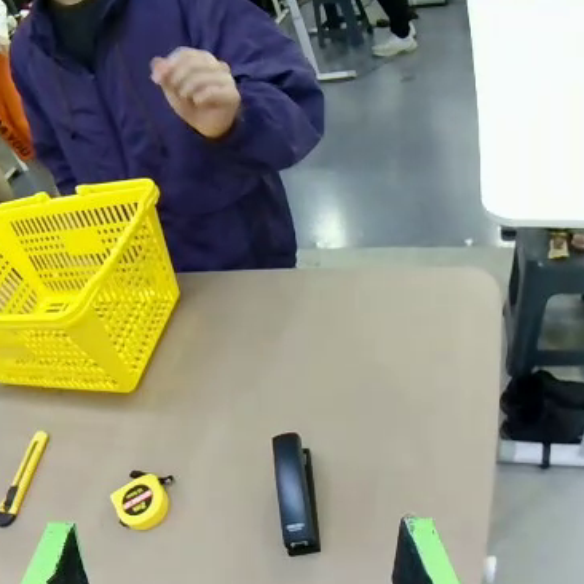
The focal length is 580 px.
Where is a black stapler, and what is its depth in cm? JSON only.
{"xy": [292, 465], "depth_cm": 56.0}
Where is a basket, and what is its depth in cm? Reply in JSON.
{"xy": [74, 251], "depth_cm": 87.4}
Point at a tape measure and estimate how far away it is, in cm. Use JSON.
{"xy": [141, 501], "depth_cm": 63.3}
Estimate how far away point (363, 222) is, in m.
2.291
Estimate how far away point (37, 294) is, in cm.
95.9
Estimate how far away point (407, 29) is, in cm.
320.5
